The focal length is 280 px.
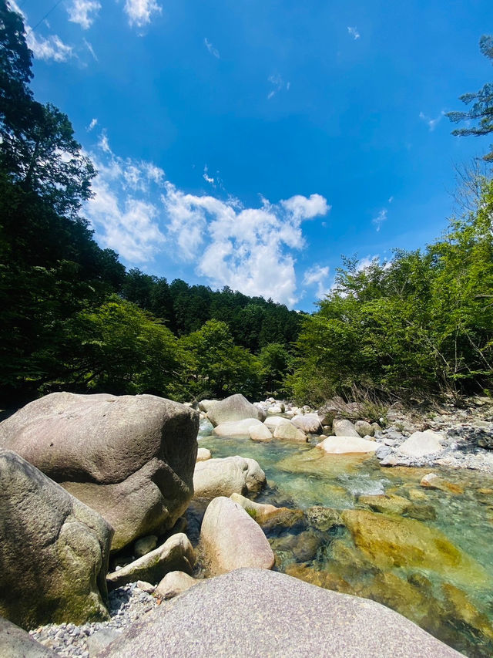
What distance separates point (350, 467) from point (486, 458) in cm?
281

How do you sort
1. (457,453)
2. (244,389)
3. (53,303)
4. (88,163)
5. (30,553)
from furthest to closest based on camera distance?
1. (244,389)
2. (88,163)
3. (53,303)
4. (457,453)
5. (30,553)

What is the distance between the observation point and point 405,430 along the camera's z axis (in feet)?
27.9

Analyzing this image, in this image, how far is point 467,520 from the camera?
405cm

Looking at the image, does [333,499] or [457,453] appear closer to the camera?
[333,499]

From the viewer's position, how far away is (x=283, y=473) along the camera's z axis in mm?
6367

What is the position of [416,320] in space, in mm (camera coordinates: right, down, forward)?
(6204, -309, 10086)

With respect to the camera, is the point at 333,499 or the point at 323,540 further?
the point at 333,499

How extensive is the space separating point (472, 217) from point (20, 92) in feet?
68.4

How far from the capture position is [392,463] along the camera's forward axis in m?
6.40

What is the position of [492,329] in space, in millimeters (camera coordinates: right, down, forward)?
(7952, 25, 8922)

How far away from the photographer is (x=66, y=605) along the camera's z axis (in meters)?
1.97

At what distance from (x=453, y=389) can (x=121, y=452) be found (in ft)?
35.0

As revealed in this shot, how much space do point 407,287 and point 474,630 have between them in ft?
50.4

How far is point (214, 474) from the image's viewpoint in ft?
16.4

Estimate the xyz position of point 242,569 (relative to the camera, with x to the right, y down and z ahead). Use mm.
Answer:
(-35, 1967, 2260)

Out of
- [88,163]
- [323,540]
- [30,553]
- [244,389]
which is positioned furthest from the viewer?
[244,389]

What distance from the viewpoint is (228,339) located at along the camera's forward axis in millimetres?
21562

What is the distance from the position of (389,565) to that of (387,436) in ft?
18.9

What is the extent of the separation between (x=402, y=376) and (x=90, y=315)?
41.6 feet

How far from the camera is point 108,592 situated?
2449mm

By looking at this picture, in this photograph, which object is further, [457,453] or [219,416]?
[219,416]

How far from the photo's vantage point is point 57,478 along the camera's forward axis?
3035 mm
